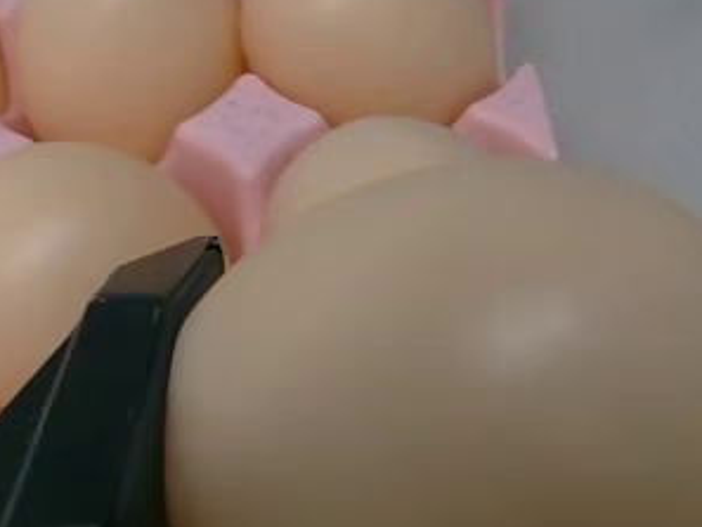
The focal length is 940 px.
Q: i need the depth for the held egg at (481,405)
A: 0.062 meters or so.
Q: Would you say the surface at (528,301) lies more than 0.095 meters from where the camera is?
A: Nope
Q: Which object has the greater depth, the surface at (62,79) or the surface at (91,360)?
A: That would be the surface at (62,79).
Q: How far does the surface at (535,211) lie from the point of view of this shot?
A: Approximately 0.068 meters.
Q: The surface at (180,225) vs the surface at (490,187): is the first one nearer the camera?
A: Nope
Q: From the viewpoint of this shot, is the surface at (535,119) under 0.2 meters away?
A: Yep
